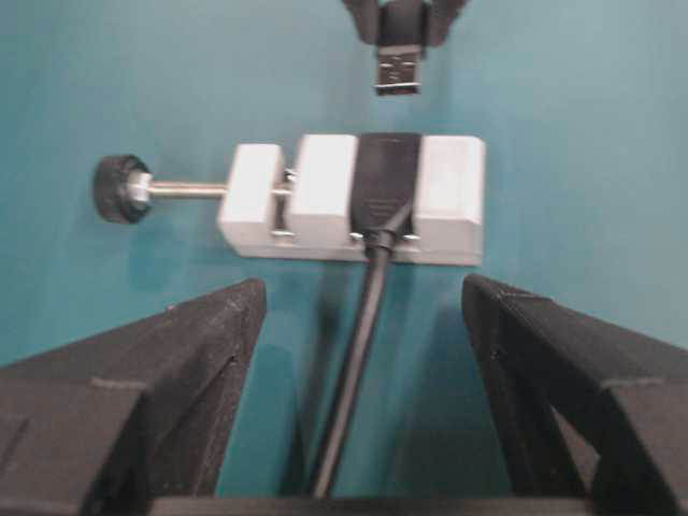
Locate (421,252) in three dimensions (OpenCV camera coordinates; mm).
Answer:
(21, -1, 165)

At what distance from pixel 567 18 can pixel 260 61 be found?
0.099 meters

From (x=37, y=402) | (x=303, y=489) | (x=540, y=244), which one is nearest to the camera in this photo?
(x=37, y=402)

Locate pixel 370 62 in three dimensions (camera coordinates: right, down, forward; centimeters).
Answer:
(1.2, -6.1, 21.8)

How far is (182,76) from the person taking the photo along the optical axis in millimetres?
230

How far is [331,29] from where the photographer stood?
22.9 cm

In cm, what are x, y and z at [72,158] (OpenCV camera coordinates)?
(-8.4, -3.1, 22.0)

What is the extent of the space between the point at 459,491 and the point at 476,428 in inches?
0.58

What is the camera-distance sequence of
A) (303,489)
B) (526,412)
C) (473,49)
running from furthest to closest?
(473,49), (303,489), (526,412)

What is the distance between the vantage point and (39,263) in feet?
0.662

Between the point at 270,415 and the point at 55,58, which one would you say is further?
the point at 55,58

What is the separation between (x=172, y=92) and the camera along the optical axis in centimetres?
22.7

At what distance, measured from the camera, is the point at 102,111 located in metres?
0.229

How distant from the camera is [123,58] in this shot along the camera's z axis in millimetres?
240

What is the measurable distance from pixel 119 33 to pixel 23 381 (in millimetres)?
196

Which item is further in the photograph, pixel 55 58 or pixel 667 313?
pixel 55 58

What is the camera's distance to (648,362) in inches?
3.44

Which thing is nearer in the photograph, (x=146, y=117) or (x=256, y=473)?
(x=256, y=473)

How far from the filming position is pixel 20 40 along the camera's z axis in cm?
25.5

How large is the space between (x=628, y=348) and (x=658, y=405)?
0.063 feet

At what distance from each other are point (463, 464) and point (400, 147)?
2.95 inches

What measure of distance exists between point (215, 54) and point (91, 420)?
0.182 metres

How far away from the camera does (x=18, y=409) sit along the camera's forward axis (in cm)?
7.4
